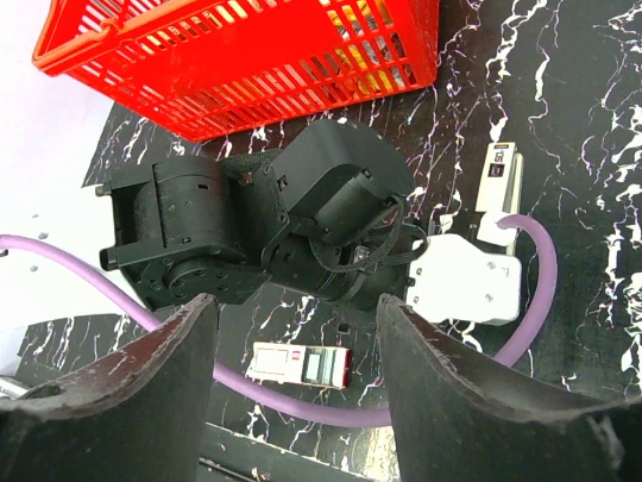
> From the camera's point of view, how much farther is the spot at pixel column 231, row 135 than the spot at pixel column 285, row 364 (cm)? Leave out the unit.
19.1
> which one is more distant the spot at pixel column 300, row 282 or the spot at pixel column 215, row 430
spot at pixel column 215, row 430
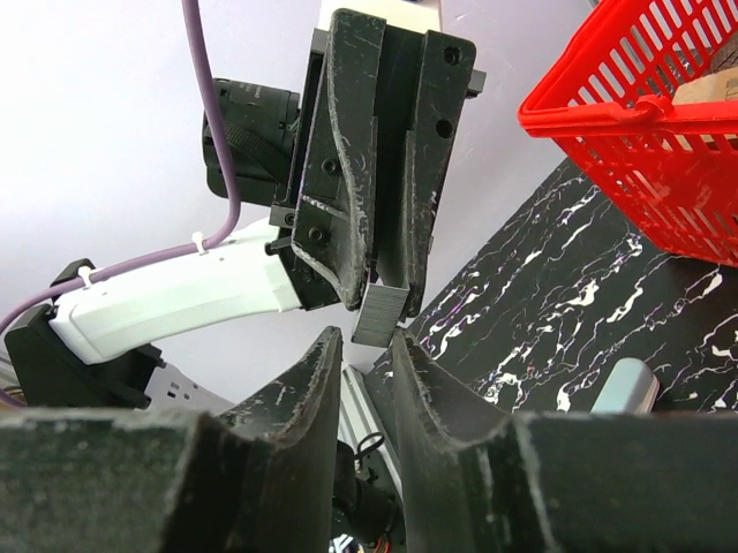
> which one is more distant the spot at pixel column 106, row 486 or the spot at pixel column 644, row 177
spot at pixel column 644, row 177
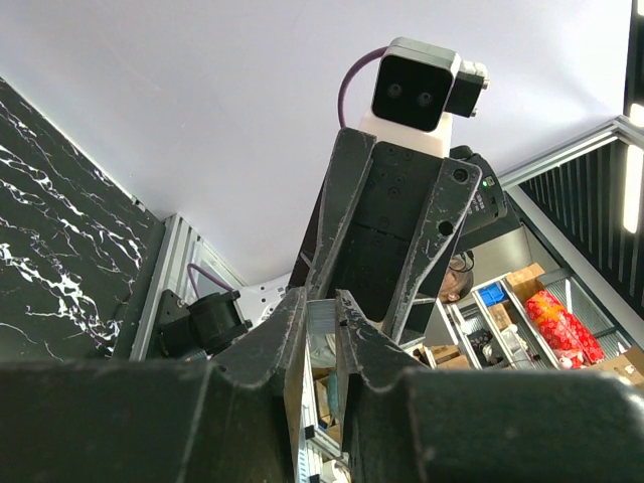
> which one is more distant the spot at pixel column 77, row 340 or the spot at pixel column 316, row 38
spot at pixel column 316, row 38
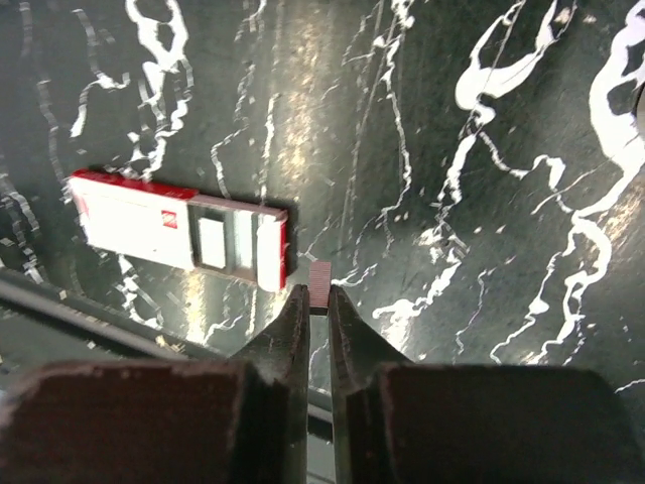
> which one is more distant the spot at pixel column 618, row 104 or the spot at pixel column 218, row 323
spot at pixel column 218, row 323
